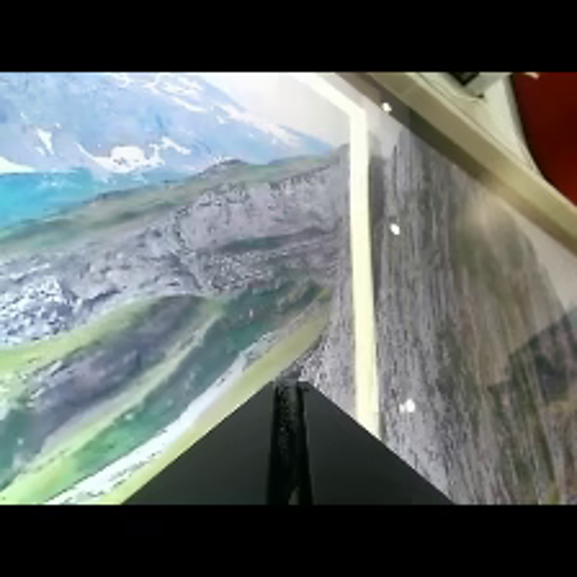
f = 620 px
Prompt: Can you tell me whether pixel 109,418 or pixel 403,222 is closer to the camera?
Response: Of pixel 109,418 and pixel 403,222, nearest the camera position is pixel 109,418.

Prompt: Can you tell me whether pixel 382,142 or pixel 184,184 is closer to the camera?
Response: Of pixel 382,142 and pixel 184,184, nearest the camera position is pixel 184,184.

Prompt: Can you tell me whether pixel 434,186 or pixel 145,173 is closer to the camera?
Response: Of pixel 434,186 and pixel 145,173, nearest the camera position is pixel 145,173.

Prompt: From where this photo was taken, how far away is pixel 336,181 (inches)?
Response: The depth of pixel 336,181 is 25.0 inches.

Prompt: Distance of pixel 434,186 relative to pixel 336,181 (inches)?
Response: In the real scene, pixel 336,181 and pixel 434,186 are separated by 8.2 inches, point to point.

